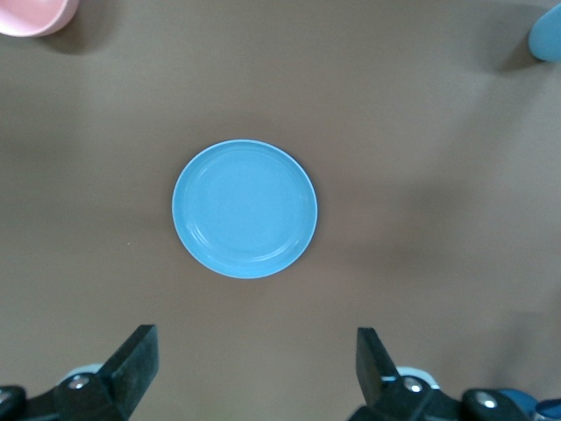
Prompt: I'm trying to figure out if the point at (362, 138) or the point at (287, 335) is closer to the camera. Which?
Response: The point at (362, 138).

Prompt: I'm trying to figure out if the point at (491, 298) or the point at (493, 87) is closer to the camera. Which?
Response: The point at (493, 87).

Prompt: I'm trying to figure out if the point at (18, 288) or the point at (175, 141) is closer to the camera. Which?
Response: The point at (175, 141).

Prompt: What depth would a depth sensor at the camera report for the point at (356, 280)?
Response: Roughly 520 mm from the viewpoint.

Prompt: What's the length of the vector from the point at (18, 288) to the point at (362, 138)?
Response: approx 580 mm

